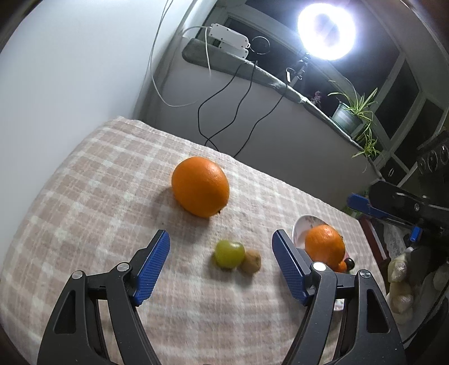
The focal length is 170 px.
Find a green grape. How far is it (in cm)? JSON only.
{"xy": [229, 254], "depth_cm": 17.2}
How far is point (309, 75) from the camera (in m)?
1.002
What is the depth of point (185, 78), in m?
0.452
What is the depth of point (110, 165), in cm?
19.7
